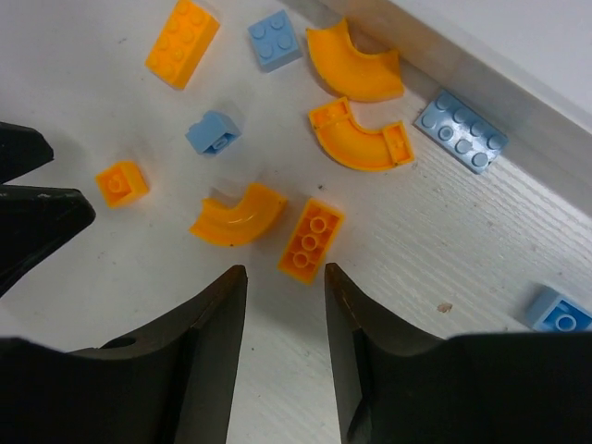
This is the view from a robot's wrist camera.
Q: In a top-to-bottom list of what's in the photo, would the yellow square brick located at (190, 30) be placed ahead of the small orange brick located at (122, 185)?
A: yes
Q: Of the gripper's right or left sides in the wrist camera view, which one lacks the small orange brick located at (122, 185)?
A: right
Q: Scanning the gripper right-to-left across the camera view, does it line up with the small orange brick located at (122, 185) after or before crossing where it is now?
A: after
